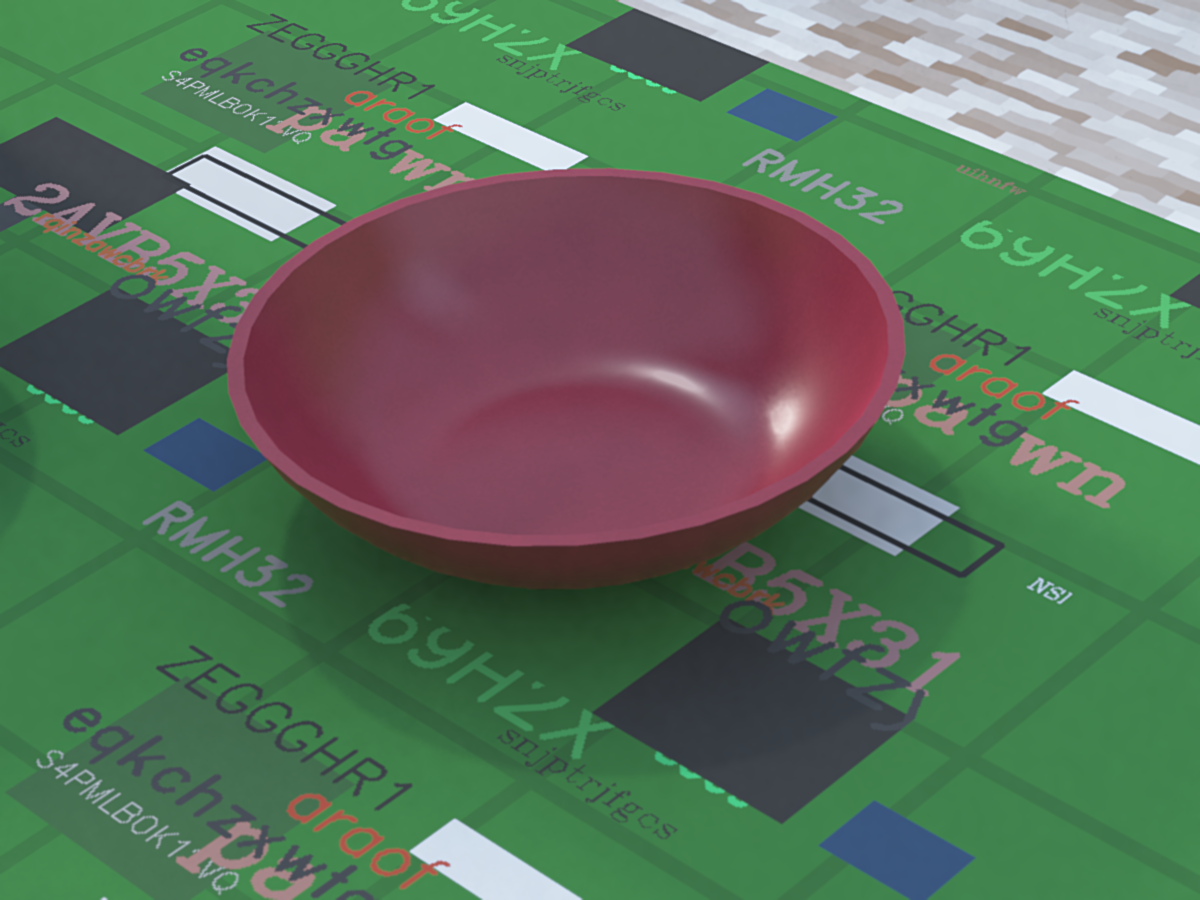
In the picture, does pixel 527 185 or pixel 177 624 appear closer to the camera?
pixel 177 624

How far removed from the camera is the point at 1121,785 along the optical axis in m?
0.51

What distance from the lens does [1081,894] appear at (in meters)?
0.48

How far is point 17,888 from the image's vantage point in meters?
0.50

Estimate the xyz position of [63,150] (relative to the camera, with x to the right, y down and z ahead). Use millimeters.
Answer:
(-121, -68, 692)

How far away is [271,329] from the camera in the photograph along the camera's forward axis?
22.65 inches

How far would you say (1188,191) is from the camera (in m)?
1.99

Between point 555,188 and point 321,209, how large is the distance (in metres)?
0.08

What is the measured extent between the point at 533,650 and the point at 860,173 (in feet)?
0.57

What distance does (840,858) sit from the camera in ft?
1.62

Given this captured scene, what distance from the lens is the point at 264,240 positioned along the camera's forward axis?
2.154ft

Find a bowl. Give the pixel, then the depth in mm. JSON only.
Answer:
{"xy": [567, 372], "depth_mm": 603}

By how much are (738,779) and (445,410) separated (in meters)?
0.12

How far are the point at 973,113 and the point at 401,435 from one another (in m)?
1.54

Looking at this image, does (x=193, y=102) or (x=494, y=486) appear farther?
(x=193, y=102)

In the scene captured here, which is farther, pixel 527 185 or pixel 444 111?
pixel 444 111

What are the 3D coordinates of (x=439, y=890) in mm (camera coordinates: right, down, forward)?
(-26, 71, 492)

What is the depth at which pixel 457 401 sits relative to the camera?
0.60m
